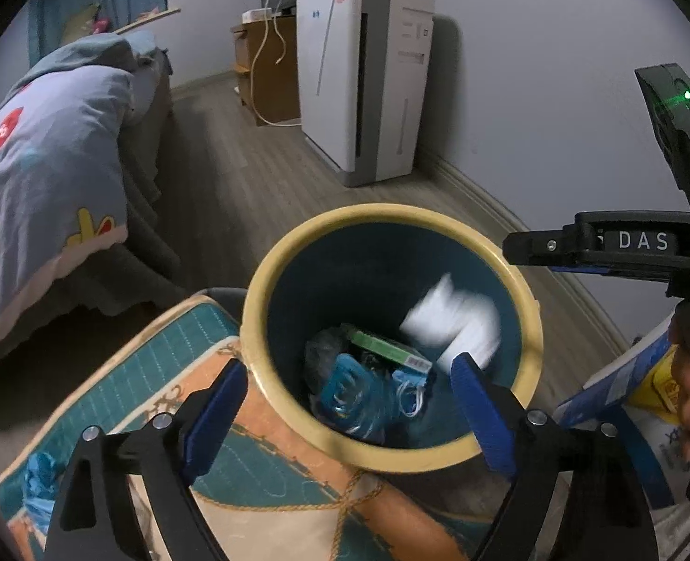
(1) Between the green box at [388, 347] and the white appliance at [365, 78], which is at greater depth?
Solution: the white appliance
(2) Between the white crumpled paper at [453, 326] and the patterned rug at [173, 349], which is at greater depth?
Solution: the white crumpled paper
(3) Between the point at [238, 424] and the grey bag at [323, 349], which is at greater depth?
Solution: the grey bag at [323, 349]
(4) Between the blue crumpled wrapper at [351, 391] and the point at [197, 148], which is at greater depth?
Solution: the point at [197, 148]
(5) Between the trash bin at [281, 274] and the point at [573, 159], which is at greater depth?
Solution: the point at [573, 159]
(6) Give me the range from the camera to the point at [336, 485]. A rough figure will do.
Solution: 6 inches
